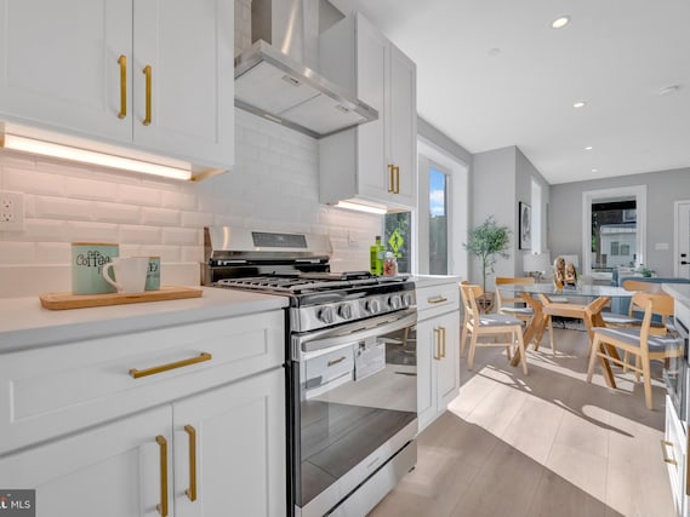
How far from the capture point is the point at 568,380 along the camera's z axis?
117 inches

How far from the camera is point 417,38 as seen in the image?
105 inches

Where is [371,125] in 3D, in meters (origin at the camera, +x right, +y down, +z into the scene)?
(0.16, -0.82, 2.18)

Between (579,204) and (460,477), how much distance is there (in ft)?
26.9

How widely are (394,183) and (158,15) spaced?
1.58 m

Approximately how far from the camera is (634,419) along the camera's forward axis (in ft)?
7.48

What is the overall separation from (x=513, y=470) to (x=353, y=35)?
96.3 inches

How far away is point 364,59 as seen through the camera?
210 centimetres

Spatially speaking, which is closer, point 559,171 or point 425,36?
point 425,36

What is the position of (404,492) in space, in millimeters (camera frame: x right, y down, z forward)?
(265, 1047, 1595)

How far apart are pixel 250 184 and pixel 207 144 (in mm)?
536

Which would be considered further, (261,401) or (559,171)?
(559,171)

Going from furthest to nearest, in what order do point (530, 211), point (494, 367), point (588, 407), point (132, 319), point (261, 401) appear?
1. point (530, 211)
2. point (494, 367)
3. point (588, 407)
4. point (261, 401)
5. point (132, 319)

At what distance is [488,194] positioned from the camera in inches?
222

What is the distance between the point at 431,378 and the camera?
209 cm

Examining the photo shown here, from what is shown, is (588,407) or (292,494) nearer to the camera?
(292,494)

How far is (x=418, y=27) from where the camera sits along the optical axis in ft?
8.33

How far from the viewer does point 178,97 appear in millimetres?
1231

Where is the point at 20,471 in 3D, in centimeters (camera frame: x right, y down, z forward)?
(-62, 41, 66)

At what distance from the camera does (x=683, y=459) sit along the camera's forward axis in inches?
47.7

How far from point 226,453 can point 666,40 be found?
13.2 ft

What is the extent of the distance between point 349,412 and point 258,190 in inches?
47.0

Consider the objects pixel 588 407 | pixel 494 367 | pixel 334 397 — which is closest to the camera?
pixel 334 397
